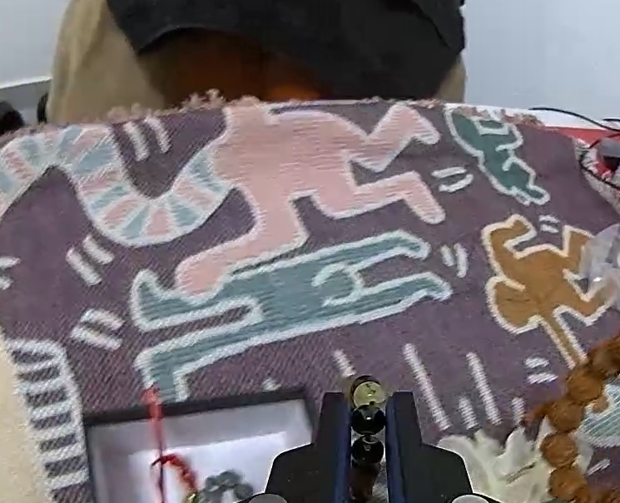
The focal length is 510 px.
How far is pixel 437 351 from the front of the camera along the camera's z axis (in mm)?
330

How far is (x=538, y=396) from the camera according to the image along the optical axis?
322 millimetres

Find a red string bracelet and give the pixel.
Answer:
[163,456]

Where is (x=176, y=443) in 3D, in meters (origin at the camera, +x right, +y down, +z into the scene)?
(-0.069, 0.096, 0.241)

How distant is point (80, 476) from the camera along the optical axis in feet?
0.738

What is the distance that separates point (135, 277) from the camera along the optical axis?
31.3 centimetres

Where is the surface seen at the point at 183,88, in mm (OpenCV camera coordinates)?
(-144, -182, 544)

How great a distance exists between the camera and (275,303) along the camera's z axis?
325 mm

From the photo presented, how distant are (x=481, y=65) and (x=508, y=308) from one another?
3.292 feet

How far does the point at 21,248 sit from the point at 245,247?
0.513 feet

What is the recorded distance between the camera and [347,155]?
16.82 inches

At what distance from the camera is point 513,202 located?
1.517 feet

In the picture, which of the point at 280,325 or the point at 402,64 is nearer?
the point at 280,325

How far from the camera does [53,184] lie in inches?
13.16

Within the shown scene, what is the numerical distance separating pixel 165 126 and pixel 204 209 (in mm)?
71

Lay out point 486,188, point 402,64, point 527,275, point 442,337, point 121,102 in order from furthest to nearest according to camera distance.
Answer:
1. point 402,64
2. point 121,102
3. point 486,188
4. point 527,275
5. point 442,337

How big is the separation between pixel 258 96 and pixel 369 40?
16.6cm

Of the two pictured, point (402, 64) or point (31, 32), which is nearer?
point (402, 64)
